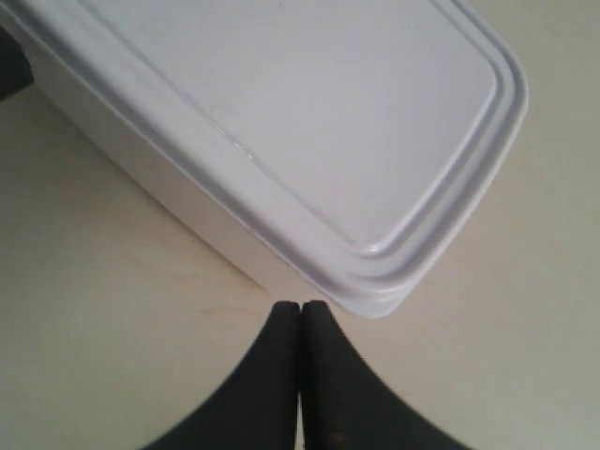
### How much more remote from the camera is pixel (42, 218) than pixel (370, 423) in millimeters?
I'd say 103 mm.

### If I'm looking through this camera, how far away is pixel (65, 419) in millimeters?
Looks like 152 mm.

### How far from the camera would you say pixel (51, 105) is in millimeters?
Around 184 mm.

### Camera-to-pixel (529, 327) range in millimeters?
Around 226 mm.

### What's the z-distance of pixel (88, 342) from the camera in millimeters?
About 162 mm.

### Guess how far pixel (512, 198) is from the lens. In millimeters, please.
About 251 mm from the camera.

